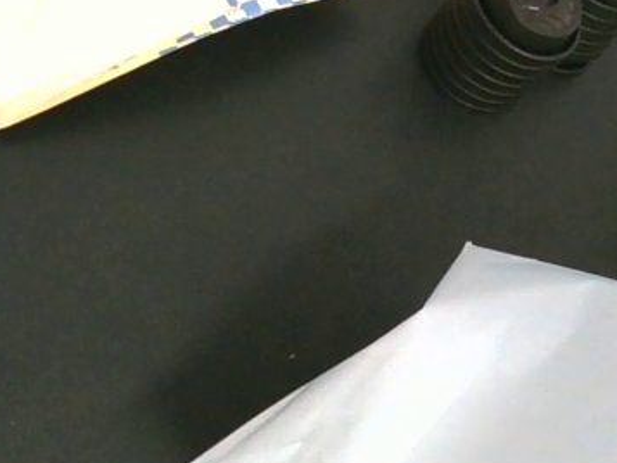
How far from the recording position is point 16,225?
378 mm

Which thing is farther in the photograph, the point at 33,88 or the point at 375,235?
the point at 375,235

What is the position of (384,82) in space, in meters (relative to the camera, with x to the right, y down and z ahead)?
(0.055, -0.106, 0.498)

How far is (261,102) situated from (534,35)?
0.601 ft

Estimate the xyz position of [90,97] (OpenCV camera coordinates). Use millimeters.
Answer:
(-129, -79, 420)

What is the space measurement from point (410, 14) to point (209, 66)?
170mm

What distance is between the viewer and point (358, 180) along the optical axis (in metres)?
0.459

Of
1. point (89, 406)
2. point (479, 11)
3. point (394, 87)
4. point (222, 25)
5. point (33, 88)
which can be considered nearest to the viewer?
point (89, 406)

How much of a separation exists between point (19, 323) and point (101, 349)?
0.043m

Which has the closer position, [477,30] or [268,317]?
[268,317]

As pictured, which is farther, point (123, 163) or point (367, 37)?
point (367, 37)

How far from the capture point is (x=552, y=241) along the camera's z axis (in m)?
0.495

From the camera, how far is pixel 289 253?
42.3cm

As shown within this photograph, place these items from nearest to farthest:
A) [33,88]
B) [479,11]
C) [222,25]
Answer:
[33,88] < [222,25] < [479,11]

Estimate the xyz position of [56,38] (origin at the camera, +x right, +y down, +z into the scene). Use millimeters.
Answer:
(-140, -106, 396)

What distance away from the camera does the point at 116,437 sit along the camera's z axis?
35.1cm

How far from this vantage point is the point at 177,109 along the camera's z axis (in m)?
0.436

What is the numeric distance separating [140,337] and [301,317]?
95 mm

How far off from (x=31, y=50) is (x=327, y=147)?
0.185 m

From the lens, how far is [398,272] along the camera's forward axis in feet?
1.453

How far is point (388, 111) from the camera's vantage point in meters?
0.489

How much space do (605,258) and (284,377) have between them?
27.4cm

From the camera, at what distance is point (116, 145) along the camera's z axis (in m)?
0.414
